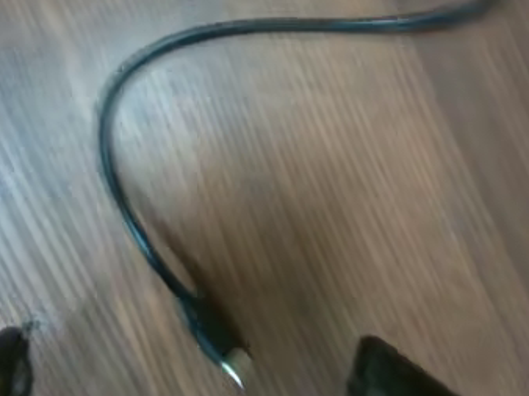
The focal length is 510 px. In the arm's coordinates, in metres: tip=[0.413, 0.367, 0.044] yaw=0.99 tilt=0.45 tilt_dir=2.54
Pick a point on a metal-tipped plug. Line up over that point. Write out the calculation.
Metal-tipped plug: at (221, 351)
Spot straight below the gripper: (193, 297)
Error right in the picture ~ 0.009 m
Error up in the picture ~ -0.016 m
Picture right, in the arm's axes = (cos(yaw), sin(yaw)) = (cos(0.99), sin(0.99)) = (0.549, 0.836)
Picture up, in the arm's axes = (-sin(yaw), cos(yaw)) = (-0.836, 0.549)
Move = error right * picture right + error up * picture up = 0.009 * (0.549, 0.836) + (-0.016) * (-0.836, 0.549) = (0.018, -0.001) m
Goal = tip + move = (0.413, 0.367) + (0.018, -0.001) = (0.431, 0.366) m
Distance to move = sqrt(0.018**2 + (-0.001)**2) = 0.018 m
Already lined up (within 0.02 m)? 0.018 < 0.02, so yes
